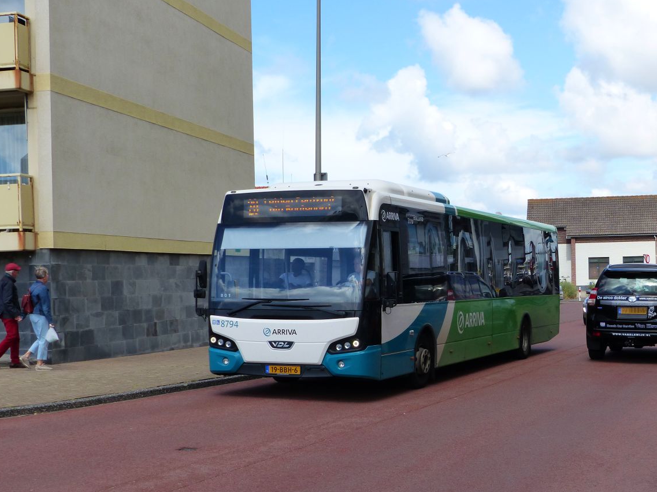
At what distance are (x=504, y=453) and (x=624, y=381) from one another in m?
6.79

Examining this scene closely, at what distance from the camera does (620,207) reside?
239 feet

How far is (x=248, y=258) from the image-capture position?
40.0 feet

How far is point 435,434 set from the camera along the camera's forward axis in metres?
9.23

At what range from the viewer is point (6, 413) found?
1057cm

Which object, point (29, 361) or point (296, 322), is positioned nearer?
point (296, 322)

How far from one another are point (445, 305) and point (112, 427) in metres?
6.32

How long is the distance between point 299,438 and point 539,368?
8.73 m

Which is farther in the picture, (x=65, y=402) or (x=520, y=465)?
(x=65, y=402)

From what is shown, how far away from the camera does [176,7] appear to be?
72.9 feet

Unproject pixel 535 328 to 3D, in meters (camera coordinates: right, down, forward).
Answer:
(4.66, 1.85, 19.70)

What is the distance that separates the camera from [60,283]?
17.2 meters

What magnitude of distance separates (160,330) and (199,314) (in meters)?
8.62

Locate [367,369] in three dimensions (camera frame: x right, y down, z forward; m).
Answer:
(0.52, 1.63, 11.54)

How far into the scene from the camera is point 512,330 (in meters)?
17.9

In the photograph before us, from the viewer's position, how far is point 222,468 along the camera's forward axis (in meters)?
7.51

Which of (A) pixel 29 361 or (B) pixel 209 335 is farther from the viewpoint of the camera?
(A) pixel 29 361

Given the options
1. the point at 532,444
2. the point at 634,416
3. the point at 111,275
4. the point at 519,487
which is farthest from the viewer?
the point at 111,275

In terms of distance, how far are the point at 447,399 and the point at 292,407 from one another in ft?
7.34

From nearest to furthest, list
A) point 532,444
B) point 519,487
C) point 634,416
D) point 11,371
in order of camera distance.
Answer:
point 519,487 < point 532,444 < point 634,416 < point 11,371

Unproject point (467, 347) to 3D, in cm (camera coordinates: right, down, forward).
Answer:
(242, 178, 1530)

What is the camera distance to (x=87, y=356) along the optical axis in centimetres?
1794

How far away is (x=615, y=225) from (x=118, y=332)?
2329 inches
